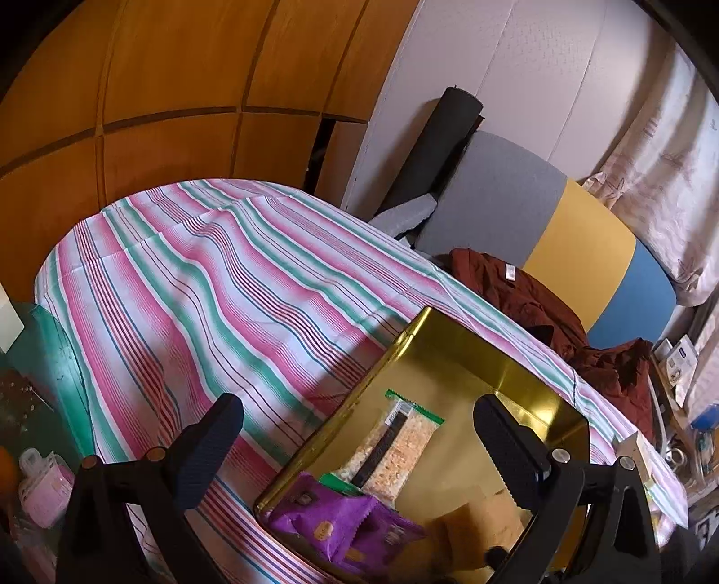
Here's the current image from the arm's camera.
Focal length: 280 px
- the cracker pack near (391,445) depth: 197 mm.
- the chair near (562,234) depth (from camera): 724 mm.
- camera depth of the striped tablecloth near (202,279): 264 mm.
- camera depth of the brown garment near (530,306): 724 mm.
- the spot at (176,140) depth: 427 mm.
